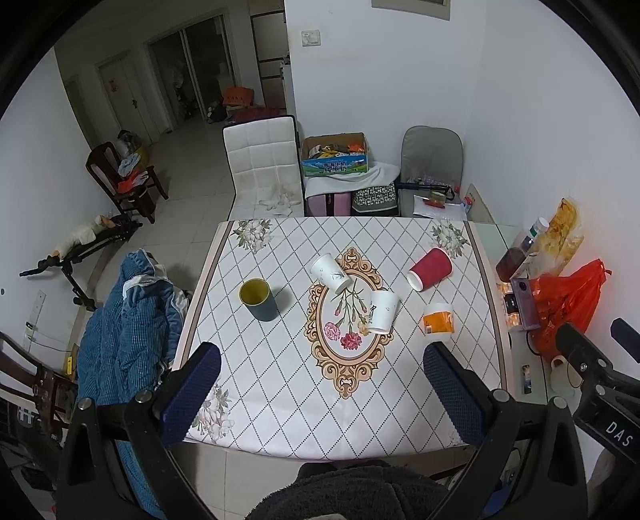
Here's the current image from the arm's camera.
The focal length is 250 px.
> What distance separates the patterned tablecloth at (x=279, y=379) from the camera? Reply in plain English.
It's roughly 50.7 cm from the lens.
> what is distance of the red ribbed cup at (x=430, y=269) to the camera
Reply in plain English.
Around 57.2 cm.
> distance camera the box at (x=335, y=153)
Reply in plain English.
I'd say 120.9 cm.
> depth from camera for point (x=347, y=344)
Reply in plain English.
Estimated at 54.6 cm.
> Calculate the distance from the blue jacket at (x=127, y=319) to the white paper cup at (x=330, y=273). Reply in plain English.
Estimated: 90.1 cm.
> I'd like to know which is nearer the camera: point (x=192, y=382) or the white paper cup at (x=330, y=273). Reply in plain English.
Point (x=192, y=382) is closer to the camera.
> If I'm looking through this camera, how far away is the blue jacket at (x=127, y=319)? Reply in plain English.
Around 79.9 cm.
